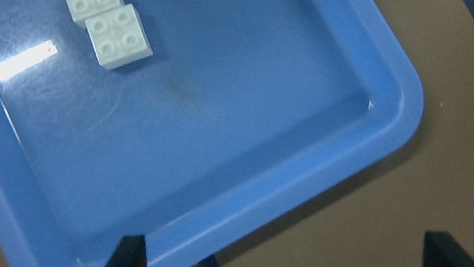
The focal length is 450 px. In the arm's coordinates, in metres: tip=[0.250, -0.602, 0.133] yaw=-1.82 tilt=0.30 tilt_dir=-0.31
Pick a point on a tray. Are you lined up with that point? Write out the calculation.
Tray: at (278, 84)
Going straight down, the gripper lands at: (267, 219)
Offset right in the image ~ 0.011 m
Offset up in the image ~ 0.084 m
Image right, in the arm's axes = (cos(yaw), sin(yaw)) = (cos(-1.82), sin(-1.82)) = (-0.247, -0.969)
Image up, in the arm's axes = (-sin(yaw), cos(yaw)) = (0.969, -0.247)
Move = offset right * image right + offset up * image up = 0.011 * (-0.247, -0.969) + 0.084 * (0.969, -0.247) = (0.079, -0.031) m
Goal = tip + move = (0.250, -0.602) + (0.079, -0.031) = (0.329, -0.633) m
Length of the move = sqrt(0.079**2 + (-0.031)**2) = 0.085 m
Lined up (within 0.02 m)? 0.085 >= 0.02, so no
